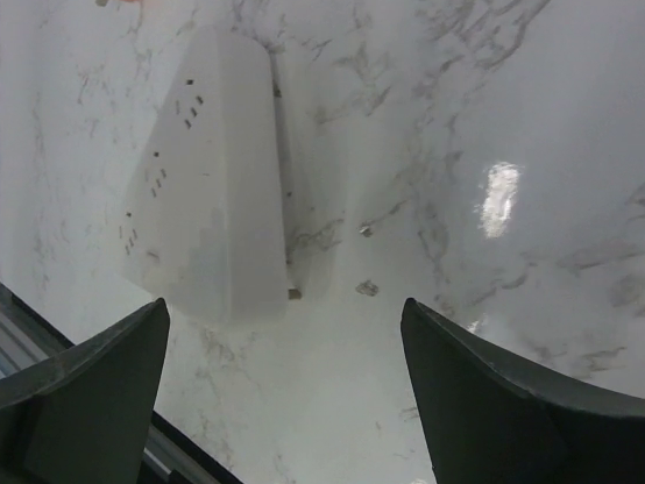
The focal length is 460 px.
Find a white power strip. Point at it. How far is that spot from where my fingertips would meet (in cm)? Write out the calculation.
Where the fingertips would meet: at (284, 312), depth ≈ 14.9 cm
White power strip: at (200, 233), depth ≈ 19.4 cm
Forward = object depth - fingertip depth = 19.4 - 14.9 = 4.5 cm
Right of the fingertips ≈ -3.6 cm
Down from the fingertips ≈ -2.7 cm
Distance = √(forward² + right² + down²) = √(4.5² + (-3.6)² + (-2.7)²) = 6.4 cm
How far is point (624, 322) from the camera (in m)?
0.140
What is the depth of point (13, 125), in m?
0.409
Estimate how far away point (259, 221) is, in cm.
19.2
